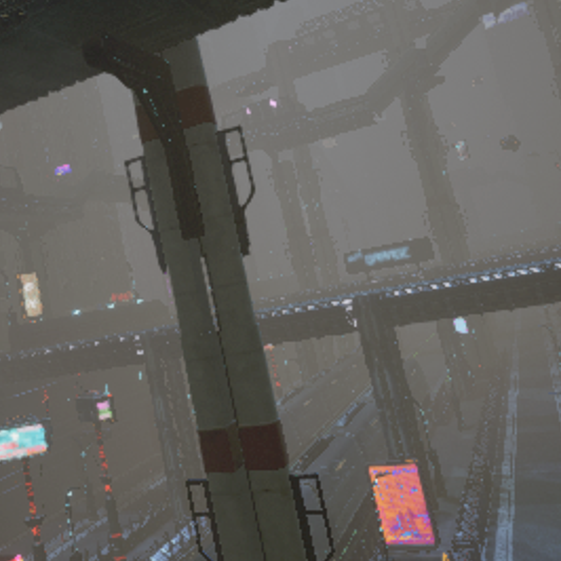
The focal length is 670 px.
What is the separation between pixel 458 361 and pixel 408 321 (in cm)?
3070

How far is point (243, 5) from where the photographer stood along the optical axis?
15547 millimetres

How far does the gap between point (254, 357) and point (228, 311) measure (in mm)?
1326

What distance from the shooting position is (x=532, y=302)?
3603 cm

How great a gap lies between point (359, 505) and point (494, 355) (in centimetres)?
5315

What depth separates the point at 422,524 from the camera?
3843 centimetres

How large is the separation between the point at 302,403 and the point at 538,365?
116 ft

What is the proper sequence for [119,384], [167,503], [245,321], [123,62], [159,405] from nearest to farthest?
1. [123,62]
2. [245,321]
3. [159,405]
4. [167,503]
5. [119,384]

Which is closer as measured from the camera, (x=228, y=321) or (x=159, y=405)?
(x=228, y=321)

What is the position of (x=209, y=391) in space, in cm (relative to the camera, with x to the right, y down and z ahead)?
(-201, 283, 1820)

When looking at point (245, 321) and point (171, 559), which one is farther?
point (171, 559)

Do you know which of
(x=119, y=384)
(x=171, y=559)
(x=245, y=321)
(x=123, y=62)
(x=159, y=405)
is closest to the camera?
(x=123, y=62)

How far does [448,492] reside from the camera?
143ft

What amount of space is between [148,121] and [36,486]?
3880 cm

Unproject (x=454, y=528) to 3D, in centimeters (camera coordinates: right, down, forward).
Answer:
(806, 1204, 3812)

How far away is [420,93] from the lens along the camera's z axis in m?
74.4

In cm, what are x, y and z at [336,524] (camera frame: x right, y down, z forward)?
(205, 1072, 3318)

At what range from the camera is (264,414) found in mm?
17794

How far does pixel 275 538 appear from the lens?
17.9 metres

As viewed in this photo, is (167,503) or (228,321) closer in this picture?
(228,321)

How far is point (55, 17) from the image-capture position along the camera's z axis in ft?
44.3

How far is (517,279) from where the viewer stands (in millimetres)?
35602

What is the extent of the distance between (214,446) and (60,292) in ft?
185
